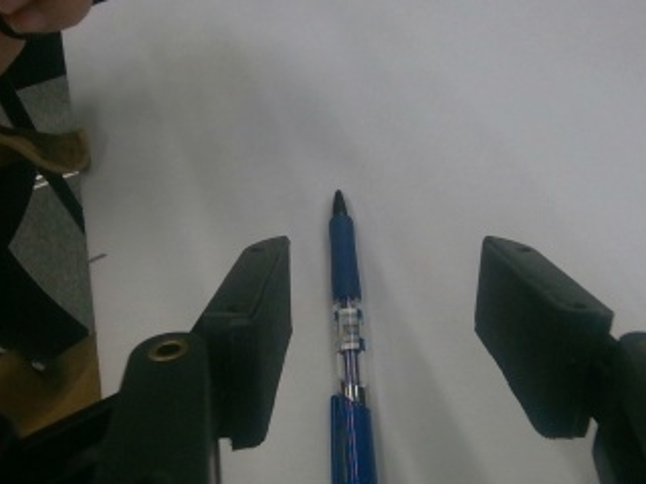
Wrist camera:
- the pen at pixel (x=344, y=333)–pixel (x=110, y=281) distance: 116 mm
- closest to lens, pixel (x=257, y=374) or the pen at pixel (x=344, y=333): pixel (x=257, y=374)
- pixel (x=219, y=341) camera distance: 71 mm
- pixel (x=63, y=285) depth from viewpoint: 943 mm
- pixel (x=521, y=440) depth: 155 mm
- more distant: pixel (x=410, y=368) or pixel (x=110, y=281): pixel (x=110, y=281)
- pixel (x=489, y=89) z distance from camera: 234 mm
